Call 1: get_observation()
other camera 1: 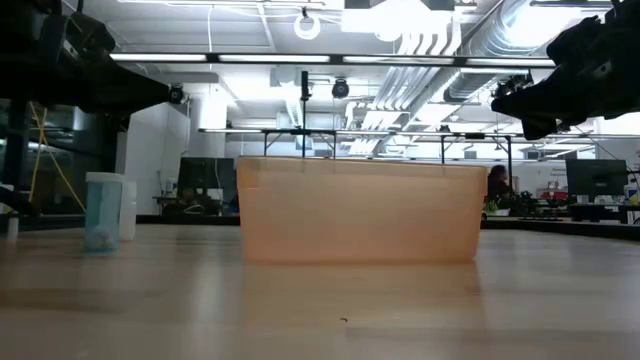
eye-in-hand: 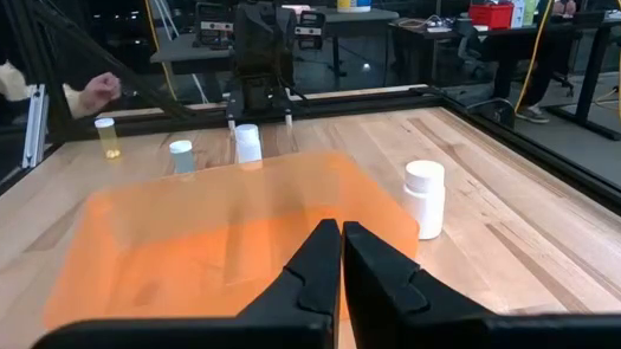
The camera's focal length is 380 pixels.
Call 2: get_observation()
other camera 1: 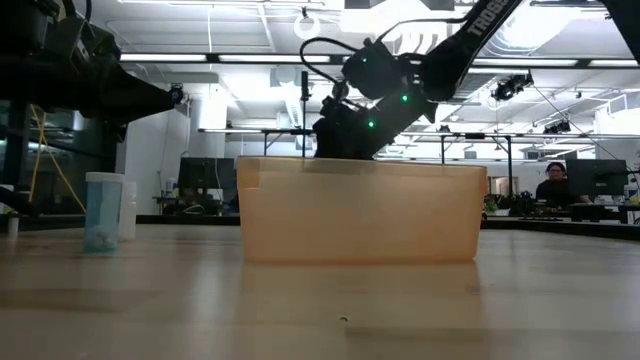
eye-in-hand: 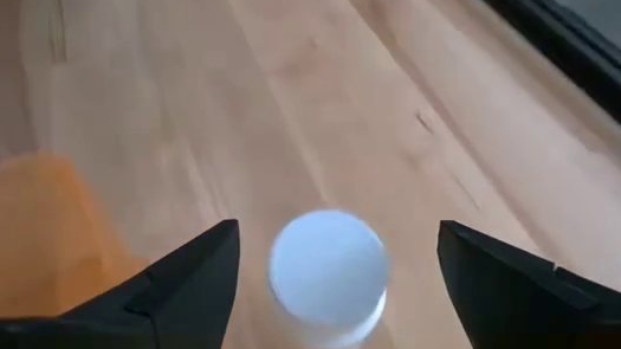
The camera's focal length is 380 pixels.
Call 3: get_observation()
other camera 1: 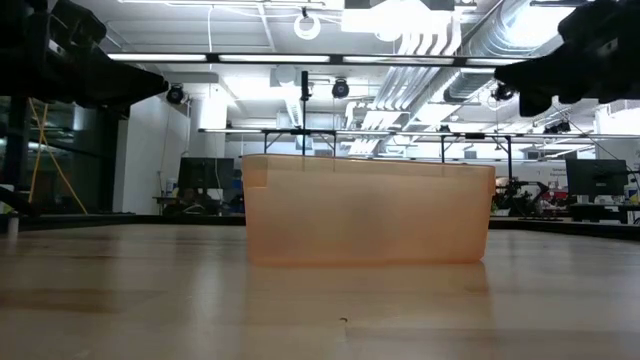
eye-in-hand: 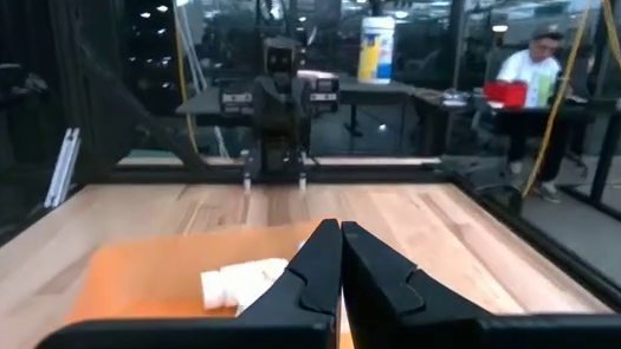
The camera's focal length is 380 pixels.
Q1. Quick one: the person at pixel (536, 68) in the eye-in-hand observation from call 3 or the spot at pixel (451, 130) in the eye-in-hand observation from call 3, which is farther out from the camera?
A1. spot at pixel (451, 130) in the eye-in-hand observation from call 3

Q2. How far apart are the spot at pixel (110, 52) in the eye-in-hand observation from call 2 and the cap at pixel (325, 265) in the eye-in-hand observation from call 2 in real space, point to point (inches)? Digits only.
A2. 9.5

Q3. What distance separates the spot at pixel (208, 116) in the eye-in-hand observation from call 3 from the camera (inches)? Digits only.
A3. 50.7

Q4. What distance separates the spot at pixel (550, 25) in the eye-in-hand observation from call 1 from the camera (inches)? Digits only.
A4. 107.9

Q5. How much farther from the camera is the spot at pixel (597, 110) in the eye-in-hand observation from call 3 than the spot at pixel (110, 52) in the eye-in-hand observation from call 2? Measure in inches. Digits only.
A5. 104.2

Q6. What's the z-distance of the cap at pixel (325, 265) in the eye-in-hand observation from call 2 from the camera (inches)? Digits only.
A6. 4.3

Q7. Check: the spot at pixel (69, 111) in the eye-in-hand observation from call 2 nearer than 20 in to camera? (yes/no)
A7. Yes

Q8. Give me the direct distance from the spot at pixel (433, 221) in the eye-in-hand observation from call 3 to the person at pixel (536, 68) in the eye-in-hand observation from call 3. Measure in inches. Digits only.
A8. 106.7

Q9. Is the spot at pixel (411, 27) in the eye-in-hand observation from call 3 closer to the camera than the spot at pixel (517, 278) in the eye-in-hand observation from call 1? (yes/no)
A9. No

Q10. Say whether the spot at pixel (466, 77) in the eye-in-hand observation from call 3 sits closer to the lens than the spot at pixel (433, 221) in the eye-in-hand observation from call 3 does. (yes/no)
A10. No

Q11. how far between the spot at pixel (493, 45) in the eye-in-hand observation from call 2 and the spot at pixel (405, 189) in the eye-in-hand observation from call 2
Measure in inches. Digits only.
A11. 5.5

